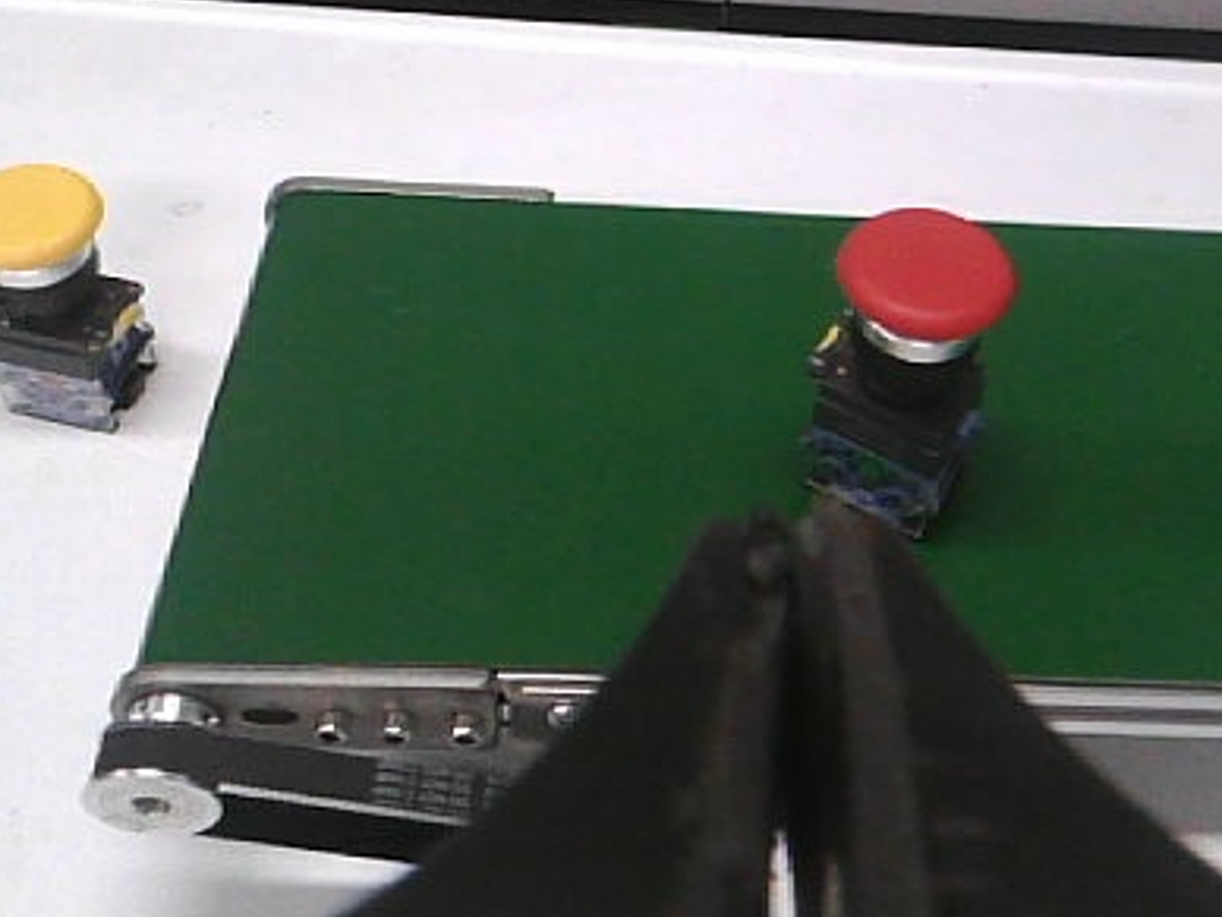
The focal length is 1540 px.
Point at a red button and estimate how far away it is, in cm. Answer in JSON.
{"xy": [924, 272], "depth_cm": 33.0}
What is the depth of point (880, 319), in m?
0.326
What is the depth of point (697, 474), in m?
0.380
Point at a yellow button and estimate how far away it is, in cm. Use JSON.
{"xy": [26, 215], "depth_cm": 41.1}
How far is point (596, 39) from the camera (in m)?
0.603
